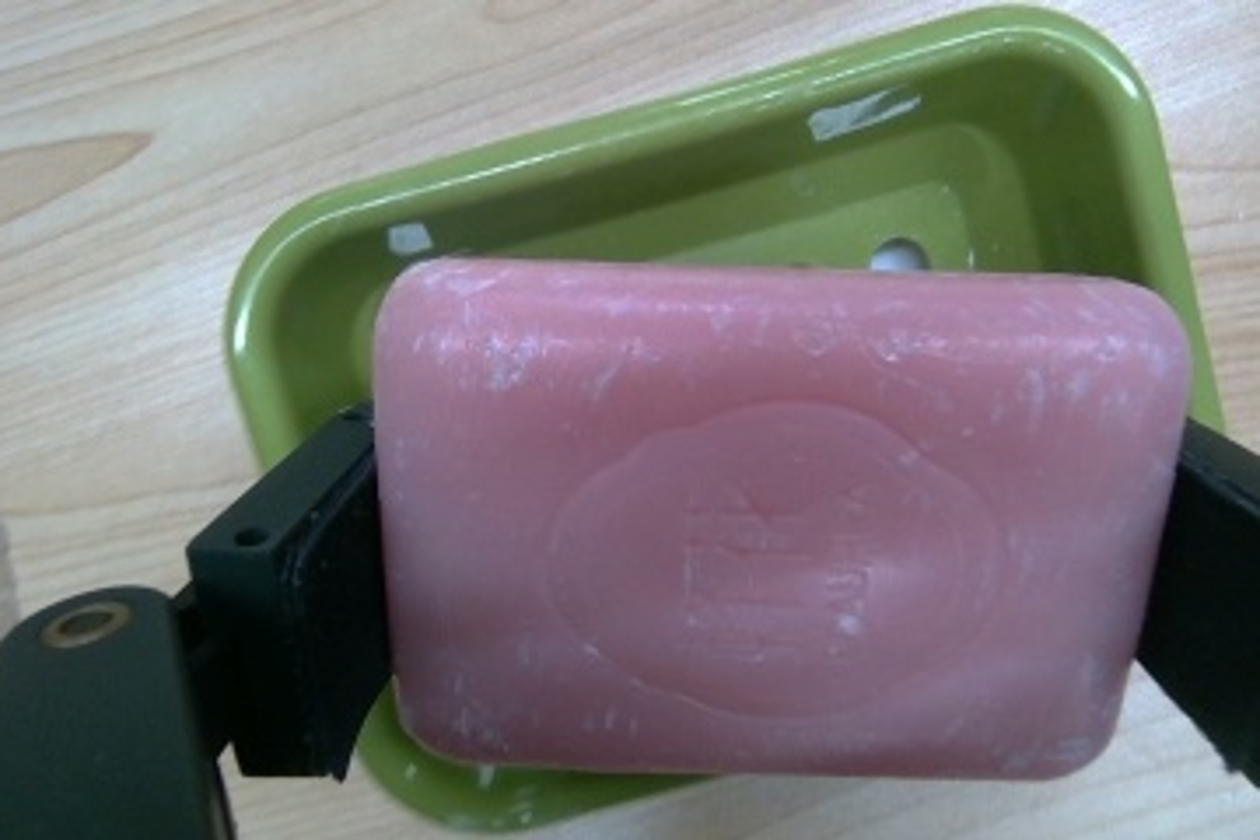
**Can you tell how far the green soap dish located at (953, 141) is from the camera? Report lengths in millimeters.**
120

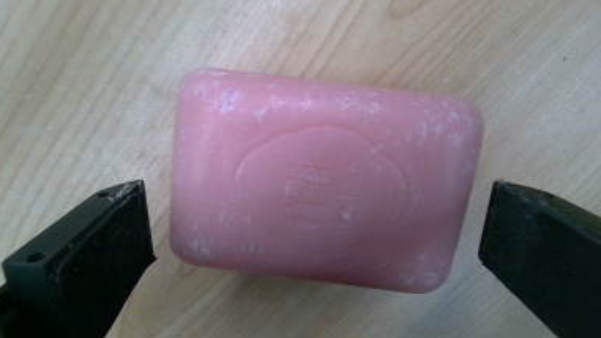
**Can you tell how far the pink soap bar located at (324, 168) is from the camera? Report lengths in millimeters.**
82

